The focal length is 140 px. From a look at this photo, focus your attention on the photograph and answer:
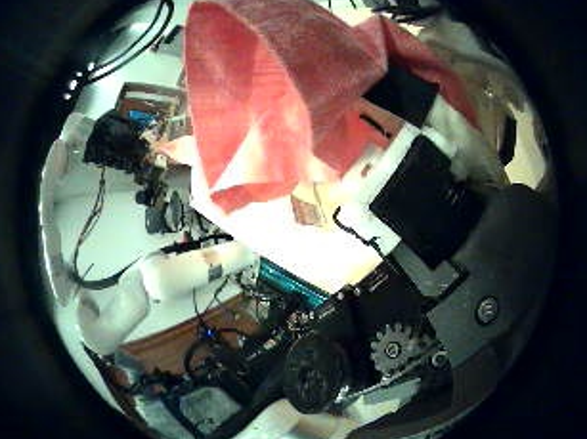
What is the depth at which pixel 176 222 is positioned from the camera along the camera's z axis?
164.9cm

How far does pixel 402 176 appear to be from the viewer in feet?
0.535

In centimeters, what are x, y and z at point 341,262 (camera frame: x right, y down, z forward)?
(8.9, 8.1, 25.5)

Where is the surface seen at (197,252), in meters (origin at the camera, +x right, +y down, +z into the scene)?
(-0.250, 0.090, 0.330)

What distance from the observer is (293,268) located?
0.319 metres

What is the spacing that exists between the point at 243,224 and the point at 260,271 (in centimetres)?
17.4

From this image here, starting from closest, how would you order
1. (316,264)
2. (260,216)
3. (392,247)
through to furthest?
(392,247) → (316,264) → (260,216)

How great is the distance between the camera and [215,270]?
1.108 feet

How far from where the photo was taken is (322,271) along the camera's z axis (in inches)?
11.02

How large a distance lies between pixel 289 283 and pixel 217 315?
1.428 metres

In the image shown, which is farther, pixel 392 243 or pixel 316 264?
pixel 316 264

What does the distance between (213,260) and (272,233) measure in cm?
17.6

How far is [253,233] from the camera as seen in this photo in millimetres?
381

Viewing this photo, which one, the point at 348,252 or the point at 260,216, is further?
the point at 260,216

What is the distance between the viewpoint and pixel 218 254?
360 mm

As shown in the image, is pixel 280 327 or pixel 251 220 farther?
pixel 251 220

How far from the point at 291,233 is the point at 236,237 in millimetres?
216

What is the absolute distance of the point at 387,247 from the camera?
20.7cm

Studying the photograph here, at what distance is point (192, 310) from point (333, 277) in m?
1.655

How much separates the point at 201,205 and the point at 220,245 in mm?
286

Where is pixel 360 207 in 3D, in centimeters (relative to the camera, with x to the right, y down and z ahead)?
(11.0, -2.0, 22.4)

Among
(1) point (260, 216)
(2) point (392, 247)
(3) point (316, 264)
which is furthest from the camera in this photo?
(1) point (260, 216)

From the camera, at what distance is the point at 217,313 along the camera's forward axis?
4.116 feet
